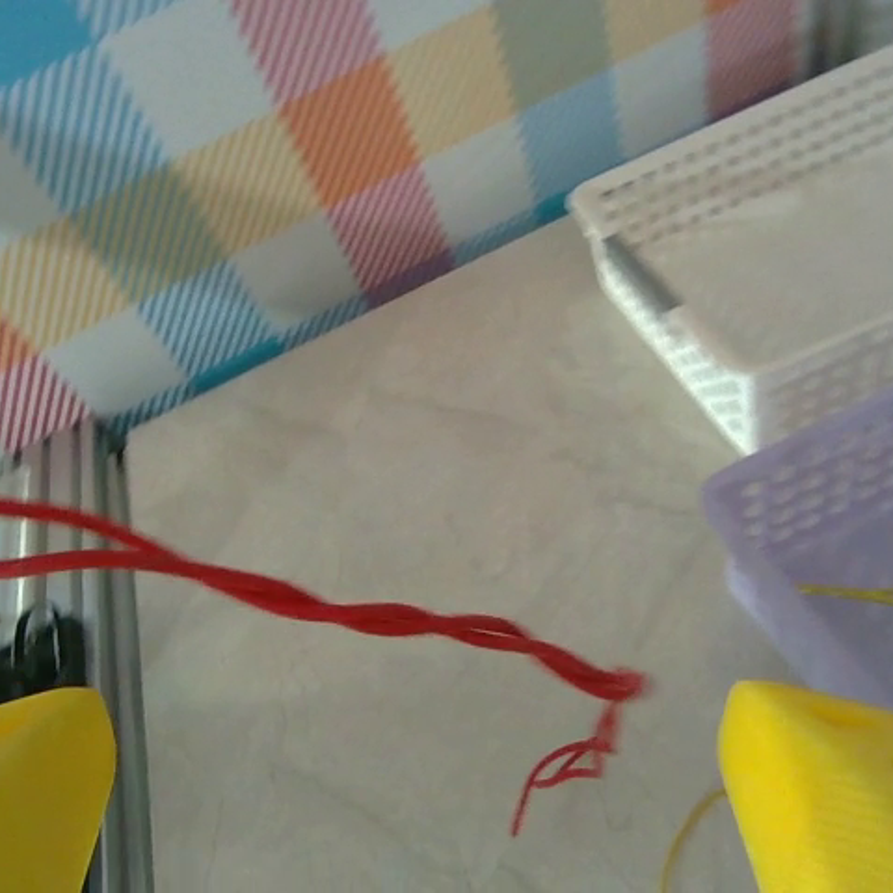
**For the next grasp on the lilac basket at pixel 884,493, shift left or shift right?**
Right

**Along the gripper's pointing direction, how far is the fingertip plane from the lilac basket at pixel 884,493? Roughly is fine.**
9 inches

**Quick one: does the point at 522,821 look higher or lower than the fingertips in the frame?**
Lower

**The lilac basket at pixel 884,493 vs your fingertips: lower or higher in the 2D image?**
Higher

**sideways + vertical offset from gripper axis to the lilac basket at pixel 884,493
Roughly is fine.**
9 inches right, 4 inches down

